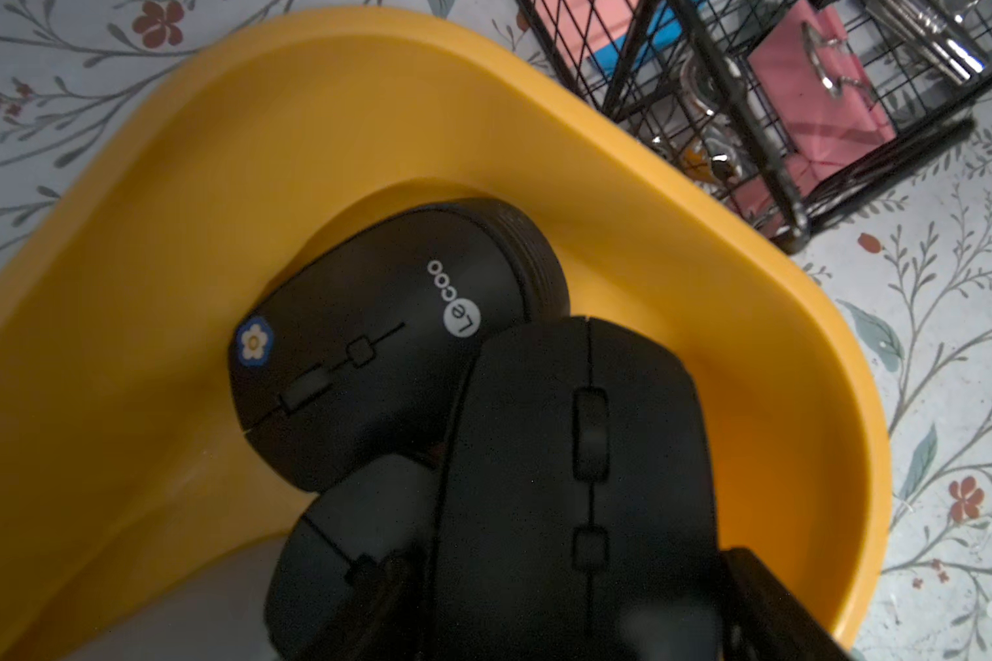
<question>What advance is still needed to bring the fingertips level with the black mouse at (x=351, y=353)? Answer in inches. Leave out the unit.</question>
<answer>1.2</answer>
<question>As viewed from the wrist camera, by how much is the black mouse at (x=351, y=353) above or below the gripper's line? Answer in inches. Leave out the unit. Use signs: + is up.</question>
<answer>+1.3</answer>
<question>The gripper must shift which way to line up with the black mouse at (x=351, y=353), left or right?</question>
<answer>left</answer>
